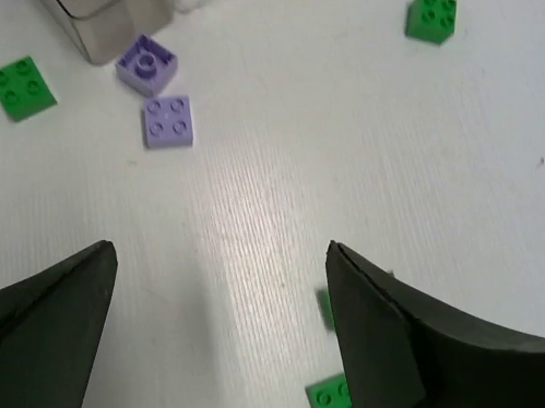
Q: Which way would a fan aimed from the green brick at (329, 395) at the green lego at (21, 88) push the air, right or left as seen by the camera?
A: Left
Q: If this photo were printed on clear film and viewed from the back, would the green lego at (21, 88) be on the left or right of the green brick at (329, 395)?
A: Right
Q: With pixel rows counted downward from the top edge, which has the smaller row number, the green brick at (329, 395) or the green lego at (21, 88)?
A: The green lego
